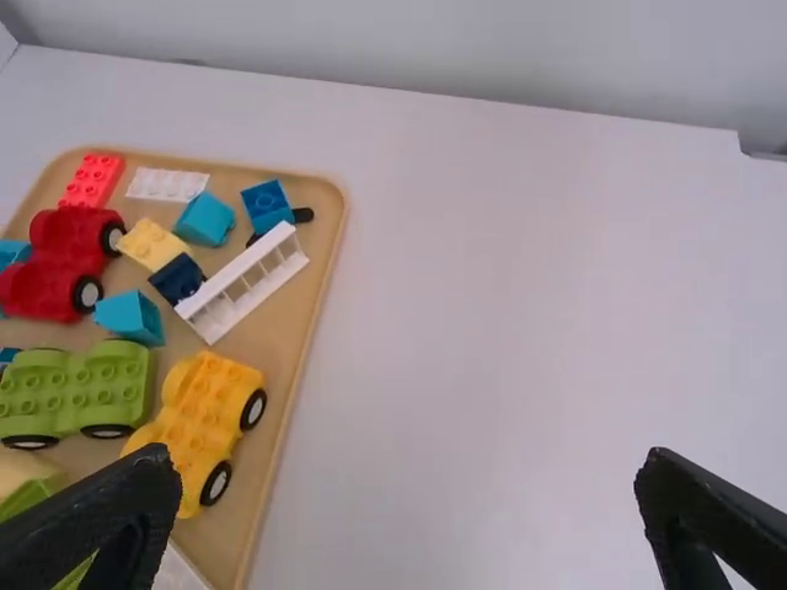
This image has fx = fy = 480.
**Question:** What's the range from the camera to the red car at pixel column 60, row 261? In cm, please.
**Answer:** 36cm

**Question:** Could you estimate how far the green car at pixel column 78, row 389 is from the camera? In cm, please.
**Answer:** 31cm

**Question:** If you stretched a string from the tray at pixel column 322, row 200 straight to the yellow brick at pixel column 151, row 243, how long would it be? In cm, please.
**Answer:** 14cm

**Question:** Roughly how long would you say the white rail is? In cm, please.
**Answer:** 10cm

